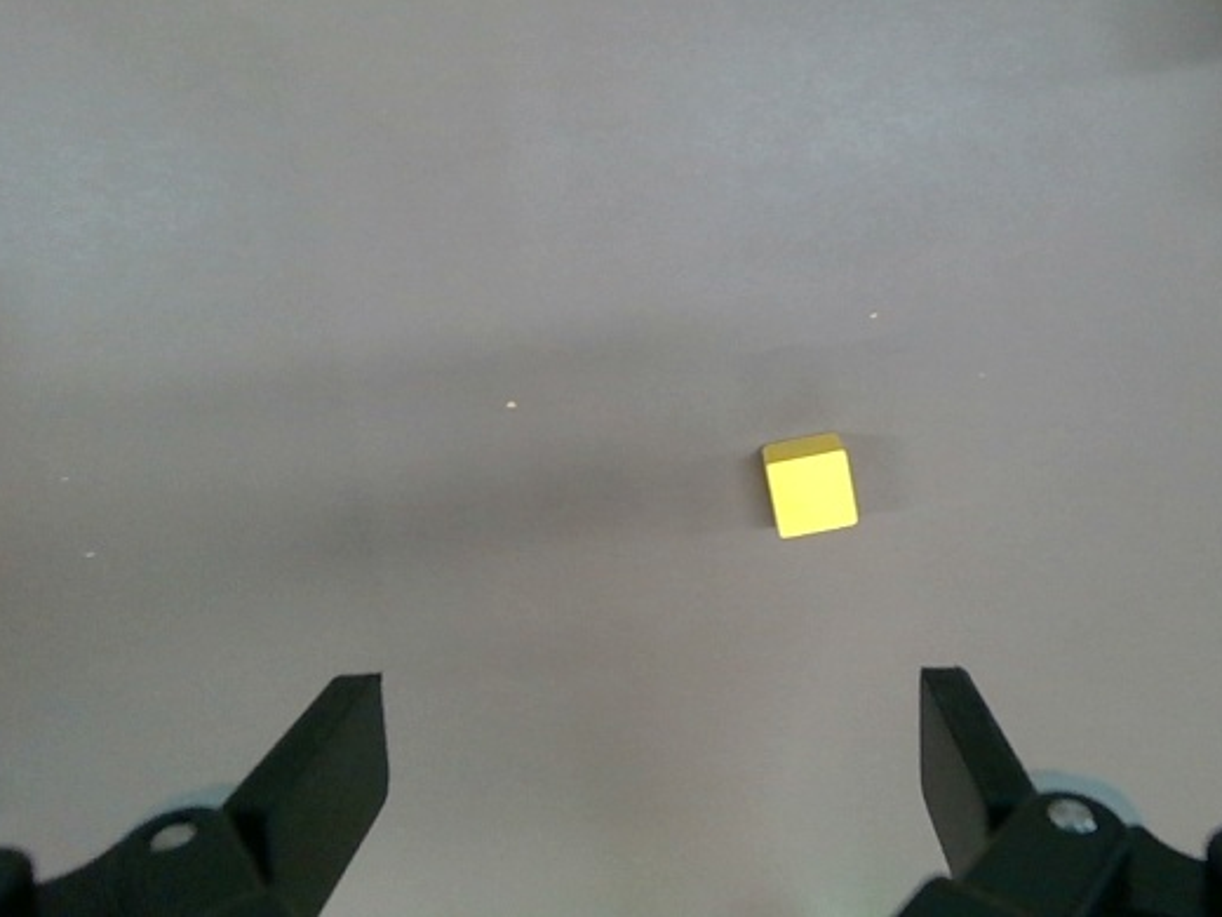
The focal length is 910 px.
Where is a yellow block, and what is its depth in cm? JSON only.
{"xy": [809, 471], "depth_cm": 56.3}
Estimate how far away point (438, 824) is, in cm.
66.4
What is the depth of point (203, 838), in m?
0.103
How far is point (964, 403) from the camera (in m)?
0.606
